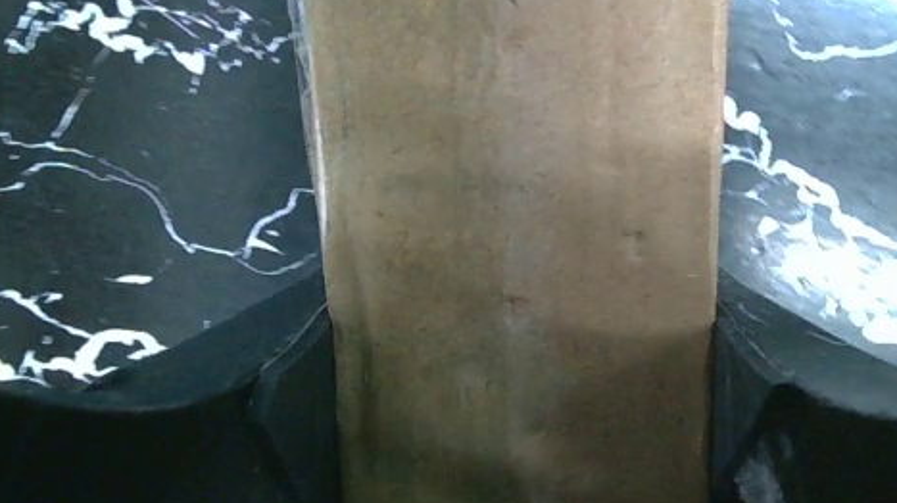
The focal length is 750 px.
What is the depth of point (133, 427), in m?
0.060
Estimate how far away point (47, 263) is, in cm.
21.6
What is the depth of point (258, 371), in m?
0.084
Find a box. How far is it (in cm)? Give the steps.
Position in the image: (515, 106)
Opposite edges: (308, 143), (721, 143)
Size in pixels = 721 - 308 = 413 px
Real size ≈ 5.0 cm
Distance = focal length * real size / size in pixels = 750 * 5.0 / 413 = 9.1 cm
